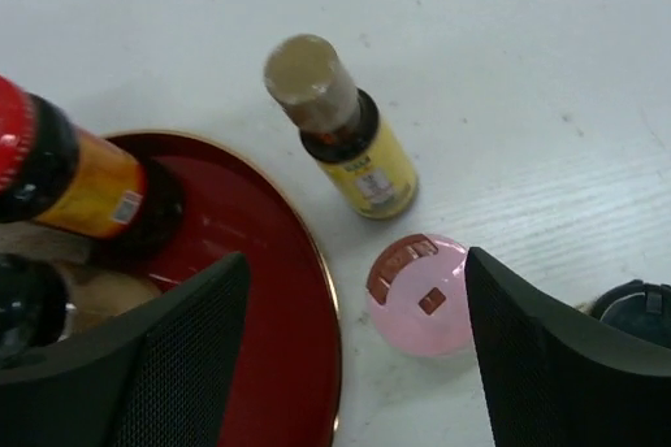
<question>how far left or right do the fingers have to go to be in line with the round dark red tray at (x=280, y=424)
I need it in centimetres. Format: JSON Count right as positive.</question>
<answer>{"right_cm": -4.8}</answer>
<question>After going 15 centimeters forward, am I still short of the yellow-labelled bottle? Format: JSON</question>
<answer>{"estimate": false}</answer>
